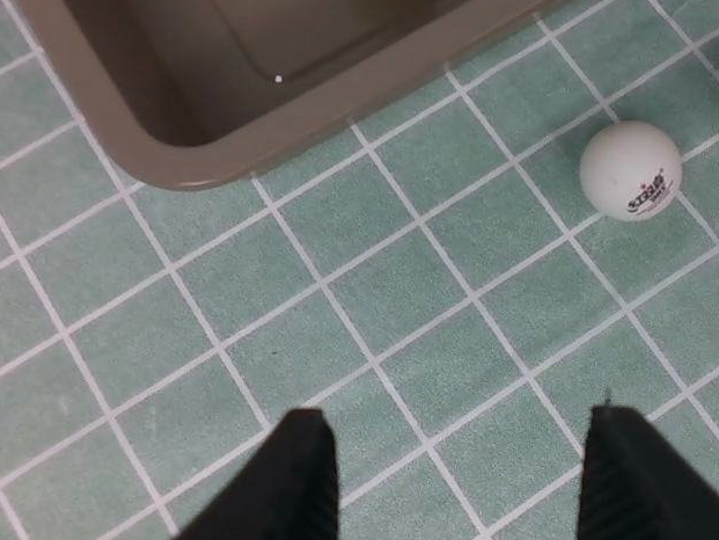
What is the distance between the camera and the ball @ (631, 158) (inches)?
15.9 inches
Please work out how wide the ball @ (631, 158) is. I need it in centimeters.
3.9 centimeters
